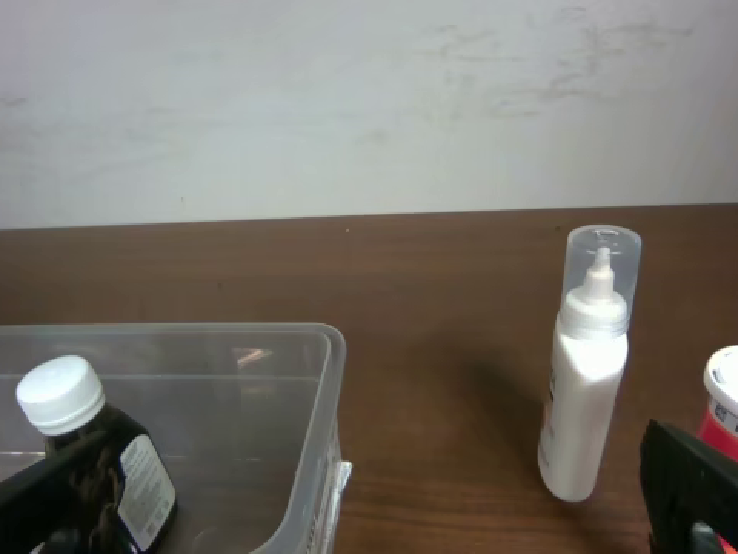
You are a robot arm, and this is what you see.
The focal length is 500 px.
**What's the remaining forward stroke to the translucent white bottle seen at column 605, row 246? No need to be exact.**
Around 13 cm forward.

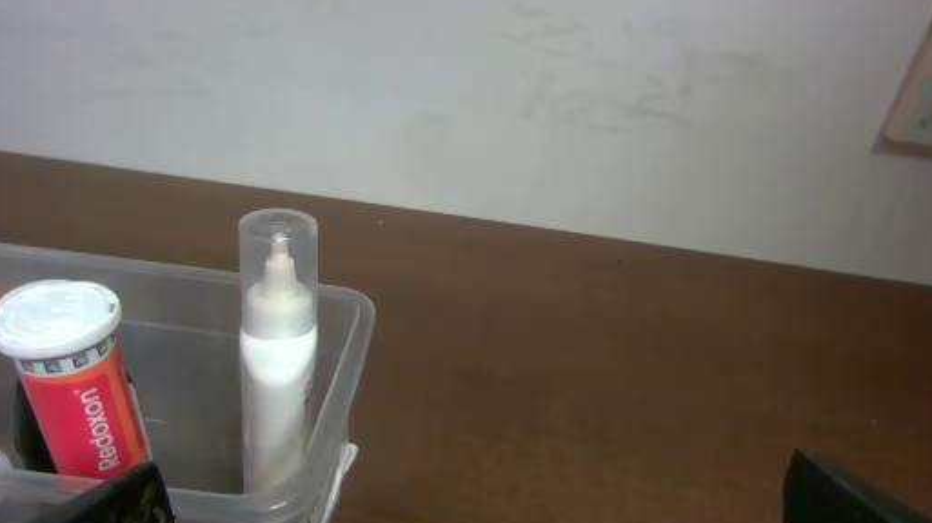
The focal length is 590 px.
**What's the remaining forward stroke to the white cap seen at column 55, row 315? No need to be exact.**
Around 9 cm forward.

